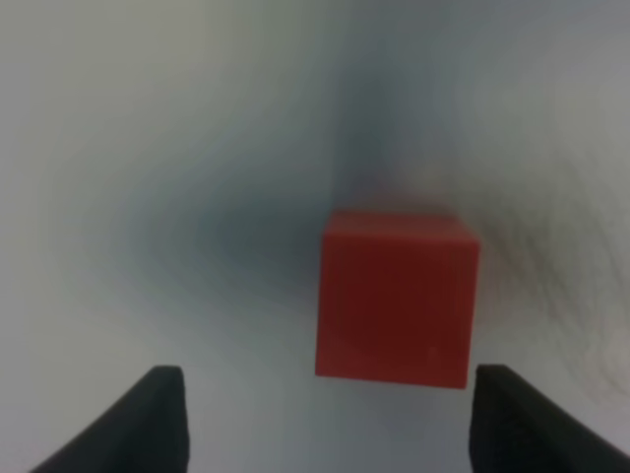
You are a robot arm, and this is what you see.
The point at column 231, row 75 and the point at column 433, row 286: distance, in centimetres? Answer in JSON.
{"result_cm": 9.6}

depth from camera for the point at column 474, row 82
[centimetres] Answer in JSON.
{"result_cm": 19.0}

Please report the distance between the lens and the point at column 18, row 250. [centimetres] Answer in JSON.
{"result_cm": 21.5}

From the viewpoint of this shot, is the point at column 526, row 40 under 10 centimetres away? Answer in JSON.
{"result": false}

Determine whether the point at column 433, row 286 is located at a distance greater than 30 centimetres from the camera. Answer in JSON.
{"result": false}

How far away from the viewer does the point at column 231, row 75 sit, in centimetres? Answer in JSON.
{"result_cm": 19.7}

